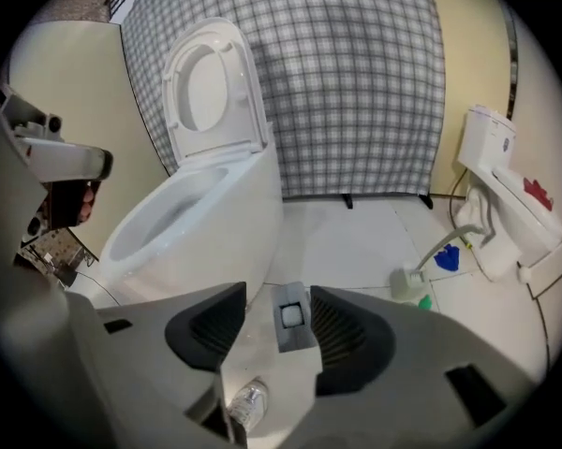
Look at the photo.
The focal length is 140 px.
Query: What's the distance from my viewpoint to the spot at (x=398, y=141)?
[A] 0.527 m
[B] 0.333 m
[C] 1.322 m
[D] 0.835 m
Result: A
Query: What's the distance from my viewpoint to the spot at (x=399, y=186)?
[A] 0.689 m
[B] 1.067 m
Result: A
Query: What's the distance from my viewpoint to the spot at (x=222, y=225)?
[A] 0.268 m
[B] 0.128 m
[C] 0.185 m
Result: A
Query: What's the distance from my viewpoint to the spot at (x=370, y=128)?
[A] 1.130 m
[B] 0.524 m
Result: B
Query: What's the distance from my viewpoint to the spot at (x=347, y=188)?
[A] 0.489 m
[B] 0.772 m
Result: B
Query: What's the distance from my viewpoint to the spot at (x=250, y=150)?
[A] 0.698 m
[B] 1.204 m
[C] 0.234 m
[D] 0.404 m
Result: D
